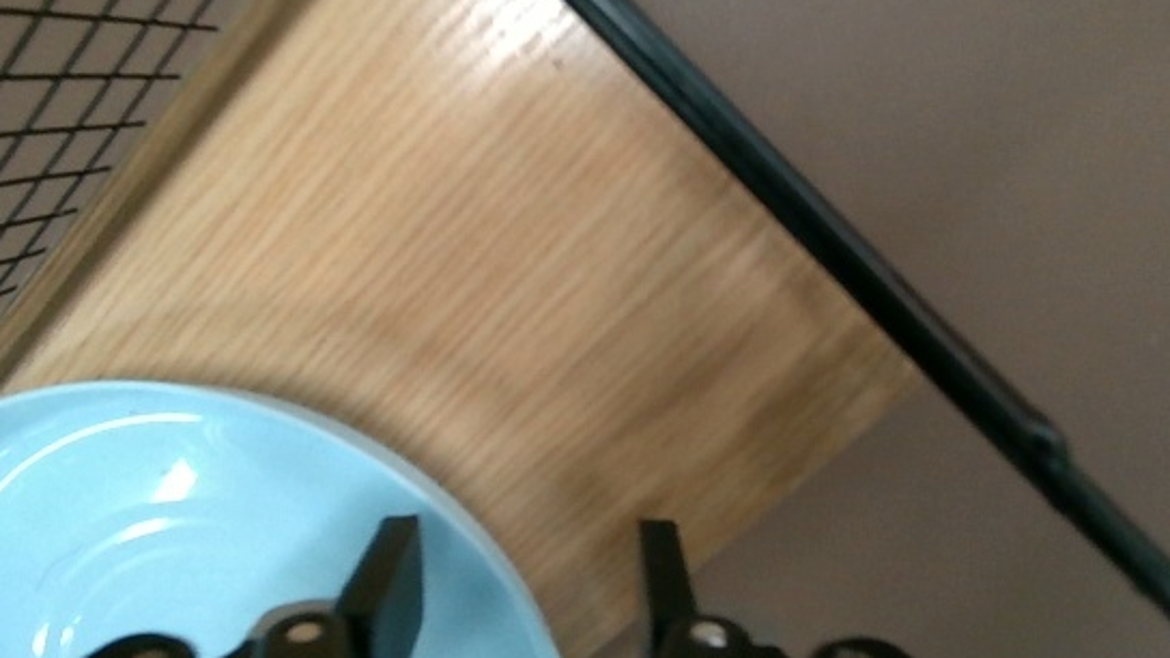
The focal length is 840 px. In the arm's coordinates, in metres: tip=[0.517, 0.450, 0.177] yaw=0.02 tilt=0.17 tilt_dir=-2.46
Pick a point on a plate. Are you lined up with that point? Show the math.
Plate: at (80, 517)
Where the gripper would land: (552, 518)
Gap right in the image ≈ -0.107 m
Gap up in the image ≈ -0.001 m
Image right, in the arm's axes = (cos(yaw), sin(yaw)) = (cos(0.02), sin(0.02)) = (1.000, 0.020)
Image up, in the arm's axes = (-sin(yaw), cos(yaw)) = (-0.020, 1.000)
Move = gap right × image right + gap up × image up = -0.107 × (1.000, 0.020) + (-0.001) × (-0.020, 1.000) = (-0.107, -0.003) m
New position = tip + move = (0.517, 0.450) + (-0.107, -0.003) = (0.410, 0.447) m
Length of the move = √((-0.107)² + (-0.003)²) = 0.107 m
Lined up (within 0.02 m)? 0.107 ≥ 0.02, so no
